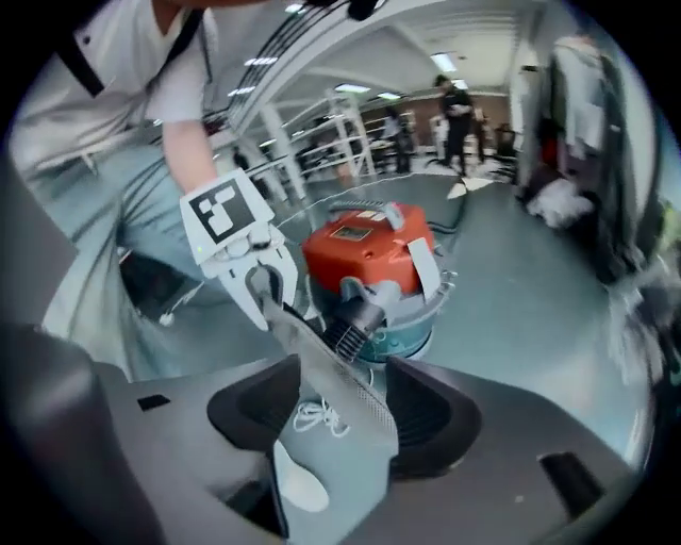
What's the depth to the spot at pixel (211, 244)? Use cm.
13.4
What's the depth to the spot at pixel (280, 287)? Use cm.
21.3
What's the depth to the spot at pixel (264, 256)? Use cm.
18.8
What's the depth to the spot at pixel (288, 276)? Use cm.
21.2
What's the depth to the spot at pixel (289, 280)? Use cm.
21.3
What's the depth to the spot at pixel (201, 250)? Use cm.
13.1
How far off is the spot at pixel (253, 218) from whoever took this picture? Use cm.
15.6
